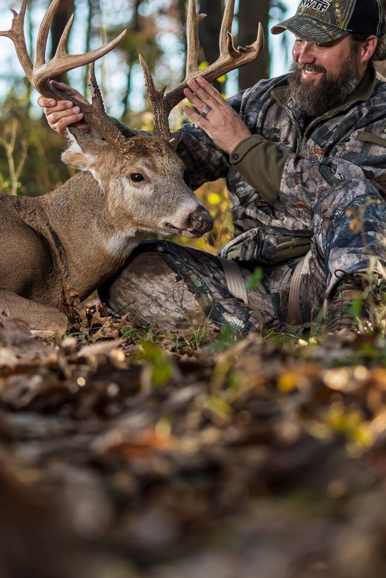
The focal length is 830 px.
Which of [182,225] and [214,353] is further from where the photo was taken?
[182,225]

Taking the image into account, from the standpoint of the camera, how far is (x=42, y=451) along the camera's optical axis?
1878 mm

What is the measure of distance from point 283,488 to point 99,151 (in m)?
4.34

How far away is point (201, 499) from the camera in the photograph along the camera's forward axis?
1.64 metres

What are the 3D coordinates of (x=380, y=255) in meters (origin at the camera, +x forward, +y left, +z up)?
(4.27, -0.97, 0.17)

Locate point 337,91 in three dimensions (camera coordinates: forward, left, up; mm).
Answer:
(5575, -983, 1348)

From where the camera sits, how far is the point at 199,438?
191 centimetres

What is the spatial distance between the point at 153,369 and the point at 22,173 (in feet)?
32.8

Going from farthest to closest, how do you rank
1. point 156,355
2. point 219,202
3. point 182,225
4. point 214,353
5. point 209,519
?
point 219,202 → point 182,225 → point 214,353 → point 156,355 → point 209,519

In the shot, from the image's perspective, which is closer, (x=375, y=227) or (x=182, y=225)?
(x=375, y=227)

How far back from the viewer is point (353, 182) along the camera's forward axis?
4.76m

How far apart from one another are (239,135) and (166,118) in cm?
56

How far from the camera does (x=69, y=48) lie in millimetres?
21872

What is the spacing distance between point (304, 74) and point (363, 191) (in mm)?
1323

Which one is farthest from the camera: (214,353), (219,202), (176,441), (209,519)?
(219,202)

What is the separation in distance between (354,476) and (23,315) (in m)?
3.61

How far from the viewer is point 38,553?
1335 mm

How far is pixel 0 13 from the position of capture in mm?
20564

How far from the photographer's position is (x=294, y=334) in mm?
4637

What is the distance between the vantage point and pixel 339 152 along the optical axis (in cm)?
528

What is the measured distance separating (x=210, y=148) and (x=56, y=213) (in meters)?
1.19

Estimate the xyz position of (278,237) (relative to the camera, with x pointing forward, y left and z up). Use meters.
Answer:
(5.58, -0.58, 0.35)

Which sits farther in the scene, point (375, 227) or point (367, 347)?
point (375, 227)
